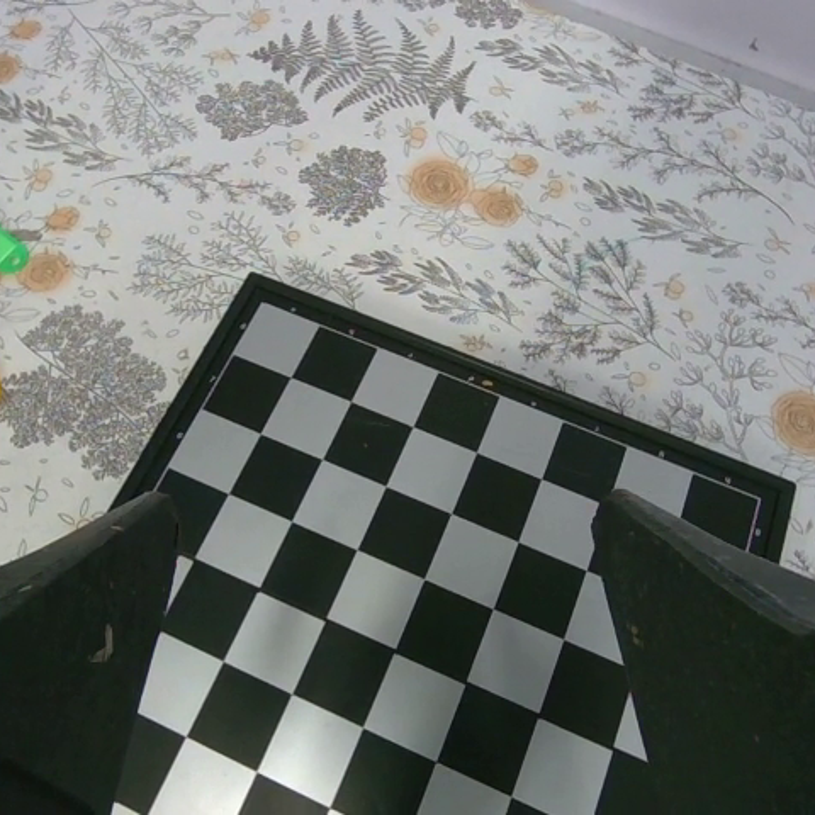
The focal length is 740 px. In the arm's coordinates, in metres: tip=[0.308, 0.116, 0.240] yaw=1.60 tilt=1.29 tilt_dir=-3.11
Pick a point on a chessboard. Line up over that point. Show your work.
Chessboard: pixel (389, 674)
Where the gripper would land: (388, 636)
Gap right in the picture ≈ 0.001 m
Gap up in the picture ≈ -0.017 m
Picture right, in the arm's axes = (cos(yaw), sin(yaw)) = (cos(1.60), sin(1.60)) = (-0.029, 1.000)
Picture up, in the arm's axes = (-sin(yaw), cos(yaw)) = (-1.000, -0.029)
Move = gap right * picture right + gap up * picture up = 0.001 * (-0.029, 1.000) + (-0.017) * (-1.000, -0.029) = (0.017, 0.001) m
New position = tip + move = (0.308, 0.116) + (0.017, 0.001) = (0.325, 0.117) m
Distance to move = sqrt(0.017^2 + 0.001^2) = 0.017 m
Lined up already (within 0.02 m)? 0.017 < 0.02, so yes
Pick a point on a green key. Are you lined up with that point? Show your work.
Green key: pixel (9, 250)
Where the gripper would land: (388, 636)
Gap right in the picture ≈ -0.231 m
Gap up in the picture ≈ 0.227 m
Picture right, in the arm's axes = (cos(yaw), sin(yaw)) = (cos(1.60), sin(1.60)) = (-0.029, 1.000)
Picture up, in the arm's axes = (-sin(yaw), cos(yaw)) = (-1.000, -0.029)
Move = gap right * picture right + gap up * picture up = -0.231 * (-0.029, 1.000) + 0.227 * (-1.000, -0.029) = (-0.220, -0.238) m
New position = tip + move = (0.308, 0.116) + (-0.220, -0.238) = (0.088, -0.122) m
Distance to move = sqrt((-0.220)^2 + (-0.238)^2) = 0.324 m
Lined up (within 0.02 m)? 0.324 >= 0.02, so no
